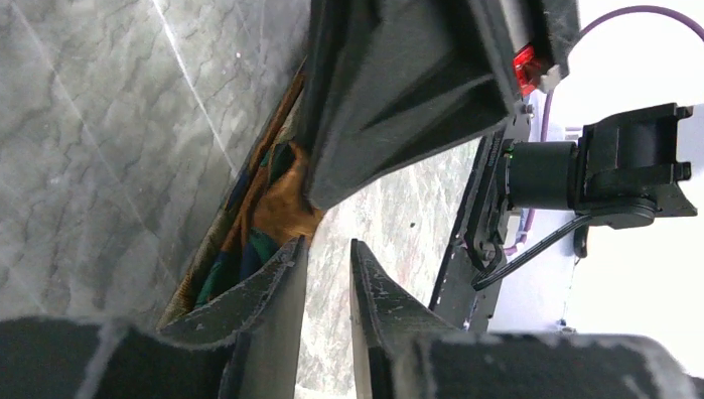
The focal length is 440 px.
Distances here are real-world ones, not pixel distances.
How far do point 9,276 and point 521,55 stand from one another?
15.8 centimetres

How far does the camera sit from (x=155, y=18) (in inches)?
5.45

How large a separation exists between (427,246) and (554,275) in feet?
1.543

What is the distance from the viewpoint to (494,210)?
393 mm

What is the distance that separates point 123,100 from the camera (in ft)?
0.431

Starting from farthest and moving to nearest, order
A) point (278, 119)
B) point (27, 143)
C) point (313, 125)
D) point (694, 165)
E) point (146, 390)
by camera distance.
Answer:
point (694, 165) → point (278, 119) → point (313, 125) → point (27, 143) → point (146, 390)

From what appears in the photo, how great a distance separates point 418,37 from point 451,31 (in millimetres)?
12

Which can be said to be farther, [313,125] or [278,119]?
[278,119]

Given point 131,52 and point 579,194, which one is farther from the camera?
point 579,194

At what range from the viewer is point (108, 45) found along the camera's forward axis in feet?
0.417

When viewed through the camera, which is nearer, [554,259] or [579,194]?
[579,194]

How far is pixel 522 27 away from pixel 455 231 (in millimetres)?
236

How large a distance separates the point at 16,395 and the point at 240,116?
14.7 cm

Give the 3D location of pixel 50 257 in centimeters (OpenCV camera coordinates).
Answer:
(-8.3, 1.6, 11.7)

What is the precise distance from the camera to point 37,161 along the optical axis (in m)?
0.114

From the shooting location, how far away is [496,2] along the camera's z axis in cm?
11.8

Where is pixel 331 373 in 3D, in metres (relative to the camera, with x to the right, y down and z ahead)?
(-0.010, 0.090, 0.224)

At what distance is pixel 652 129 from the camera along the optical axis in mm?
327

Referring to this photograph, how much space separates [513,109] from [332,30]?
66 millimetres

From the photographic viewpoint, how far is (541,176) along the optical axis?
0.380m

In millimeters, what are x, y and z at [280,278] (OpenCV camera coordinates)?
(-17, 19, 102)

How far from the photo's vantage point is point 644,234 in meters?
1.118

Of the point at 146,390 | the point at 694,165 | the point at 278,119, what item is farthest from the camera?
the point at 694,165
